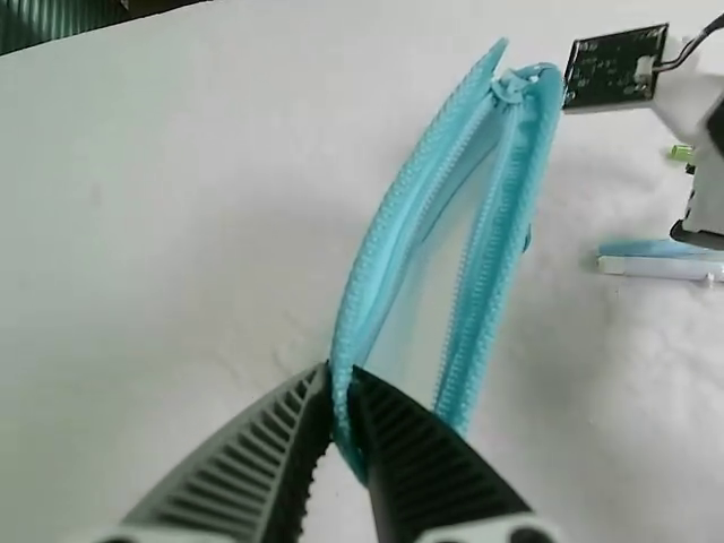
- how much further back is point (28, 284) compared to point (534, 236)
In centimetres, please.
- Around 5.3 cm deeper.
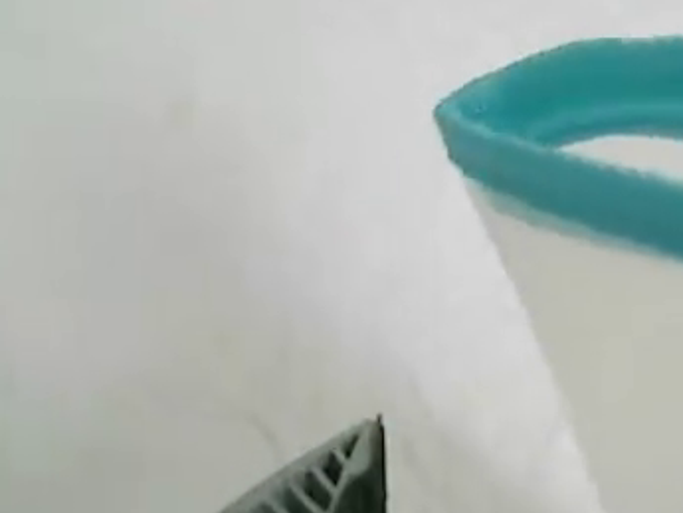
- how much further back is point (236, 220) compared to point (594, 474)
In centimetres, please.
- Around 9.1 cm deeper.
